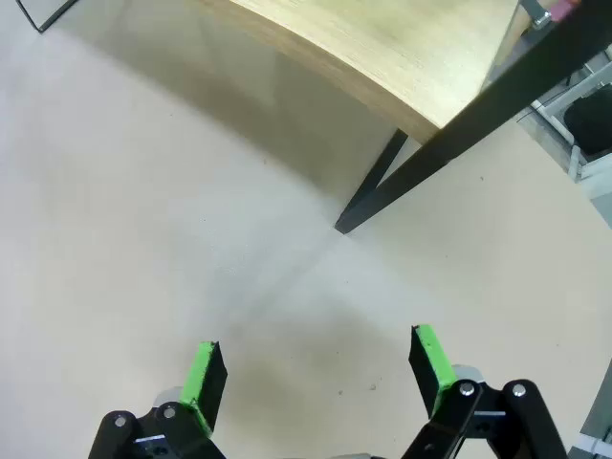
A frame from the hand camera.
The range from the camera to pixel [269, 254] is 239 mm.
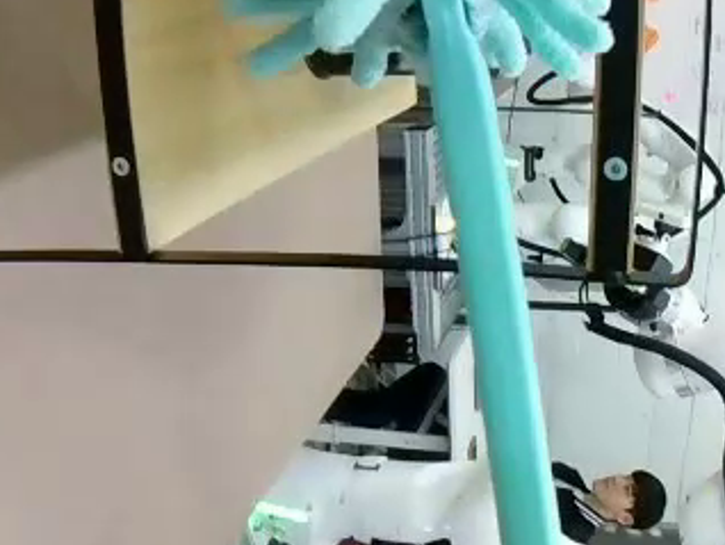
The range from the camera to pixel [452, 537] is 1001 mm.
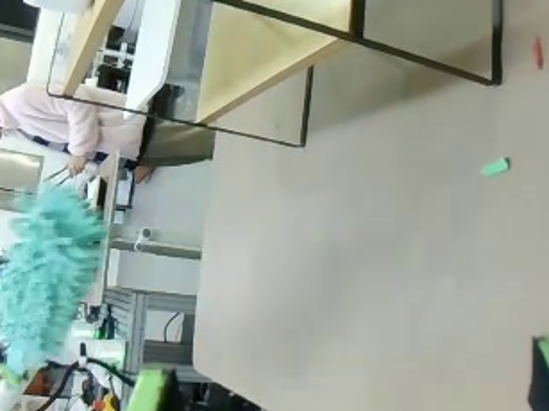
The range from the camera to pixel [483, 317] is 532 mm.
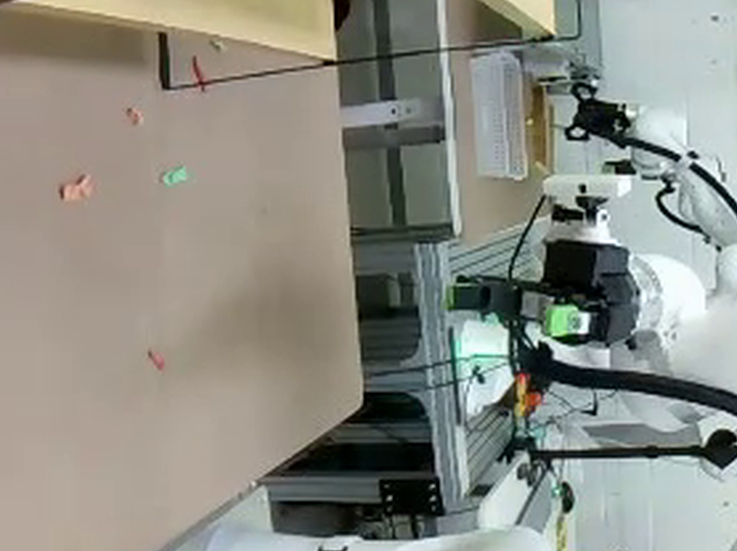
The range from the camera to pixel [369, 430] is 2726 mm.
